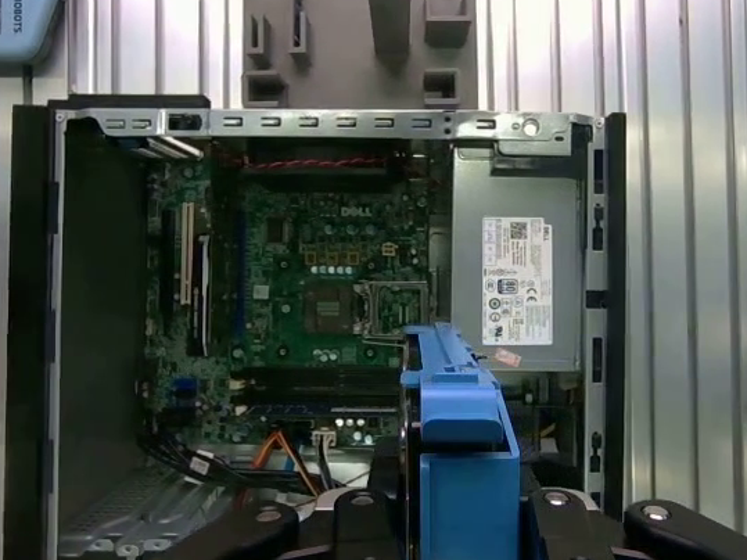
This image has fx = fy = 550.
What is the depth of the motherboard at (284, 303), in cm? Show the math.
Actual size ≈ 24.6 cm
Edges: (145, 299), (432, 308)
Apparent size = √((432 - 145)² + (308 - 299)²) = 287 px
Depth = focal length · actual size / apparent size = 550 · 24.6 / 287 = 47.1 cm
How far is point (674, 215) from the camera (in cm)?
49.8
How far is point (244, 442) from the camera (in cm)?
46.6
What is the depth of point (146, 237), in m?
0.47
